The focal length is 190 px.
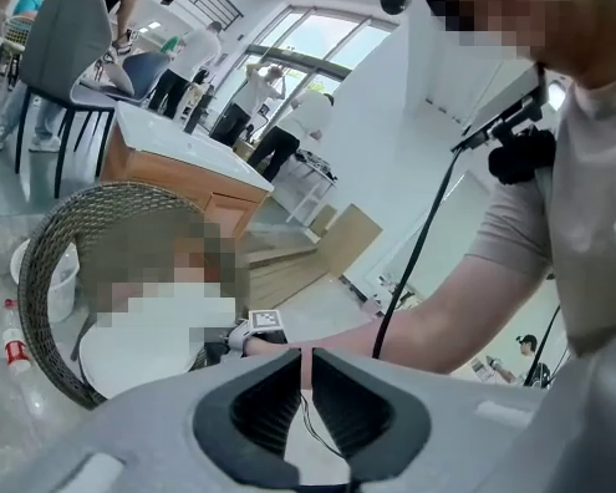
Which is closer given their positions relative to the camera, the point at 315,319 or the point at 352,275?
the point at 315,319

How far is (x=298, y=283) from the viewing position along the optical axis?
1773 mm

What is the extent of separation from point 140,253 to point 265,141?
200.8cm

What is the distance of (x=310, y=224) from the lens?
2.98 m

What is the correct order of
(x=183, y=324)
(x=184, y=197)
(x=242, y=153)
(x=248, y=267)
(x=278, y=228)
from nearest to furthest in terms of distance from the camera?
1. (x=183, y=324)
2. (x=184, y=197)
3. (x=248, y=267)
4. (x=278, y=228)
5. (x=242, y=153)

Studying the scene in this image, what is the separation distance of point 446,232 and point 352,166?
1.73m

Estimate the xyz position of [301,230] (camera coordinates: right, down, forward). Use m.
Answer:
(-0.092, -0.230, 2.758)

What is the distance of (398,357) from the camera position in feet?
0.72

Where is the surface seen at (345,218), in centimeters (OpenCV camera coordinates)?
(56.2, -42.7, 279.9)

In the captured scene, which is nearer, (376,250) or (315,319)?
(315,319)

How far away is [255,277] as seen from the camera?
140.4 cm

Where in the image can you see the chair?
[102,211]

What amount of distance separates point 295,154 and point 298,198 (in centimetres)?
70.0

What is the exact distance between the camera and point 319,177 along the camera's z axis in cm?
246.1

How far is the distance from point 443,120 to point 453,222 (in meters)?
1.56

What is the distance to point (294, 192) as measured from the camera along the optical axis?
9.236ft

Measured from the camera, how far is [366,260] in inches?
108.91

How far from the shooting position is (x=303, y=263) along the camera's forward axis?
87.97 inches
